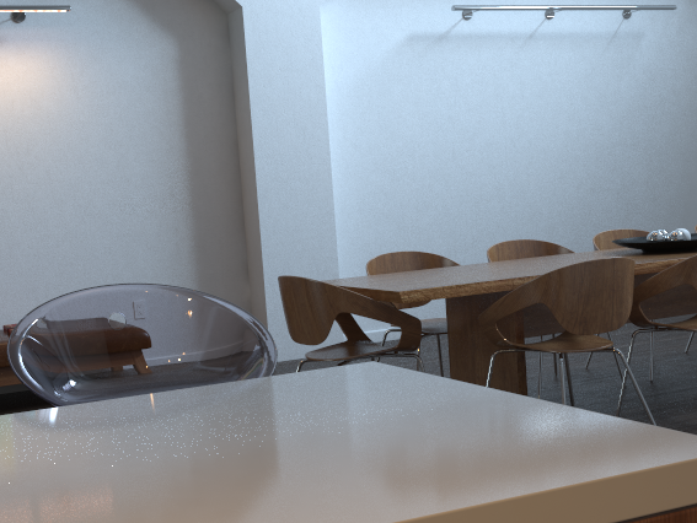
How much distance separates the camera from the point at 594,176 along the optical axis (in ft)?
31.1

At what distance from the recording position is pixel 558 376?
6538 mm

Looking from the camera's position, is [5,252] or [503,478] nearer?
[503,478]

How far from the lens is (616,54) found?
9546 mm

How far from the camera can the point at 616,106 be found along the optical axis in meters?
9.57

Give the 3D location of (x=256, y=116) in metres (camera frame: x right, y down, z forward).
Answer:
(-0.66, -1.03, 7.77)

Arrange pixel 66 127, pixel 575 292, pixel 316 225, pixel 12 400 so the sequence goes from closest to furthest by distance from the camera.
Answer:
pixel 575 292, pixel 12 400, pixel 66 127, pixel 316 225

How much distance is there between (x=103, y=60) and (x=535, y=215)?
3.80 meters

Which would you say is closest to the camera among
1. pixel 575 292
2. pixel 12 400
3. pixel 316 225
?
pixel 575 292

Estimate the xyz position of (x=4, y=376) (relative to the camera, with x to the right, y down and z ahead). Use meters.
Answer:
(-2.08, 0.69, 6.48)

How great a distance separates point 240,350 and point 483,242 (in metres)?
6.87

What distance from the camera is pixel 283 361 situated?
7.89m

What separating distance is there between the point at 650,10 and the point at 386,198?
3.08m

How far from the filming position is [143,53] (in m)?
7.70

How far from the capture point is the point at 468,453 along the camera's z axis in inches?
50.4

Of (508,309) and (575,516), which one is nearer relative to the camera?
(575,516)

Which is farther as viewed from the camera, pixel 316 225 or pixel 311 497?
pixel 316 225

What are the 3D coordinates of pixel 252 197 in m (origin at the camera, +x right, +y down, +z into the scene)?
(-0.69, -0.46, 7.87)

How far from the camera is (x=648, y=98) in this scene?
9.72 metres

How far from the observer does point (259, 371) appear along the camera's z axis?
83.9 inches

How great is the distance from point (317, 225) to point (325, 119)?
30.5 inches

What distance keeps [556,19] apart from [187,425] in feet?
27.1

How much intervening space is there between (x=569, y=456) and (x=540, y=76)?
8.26 meters
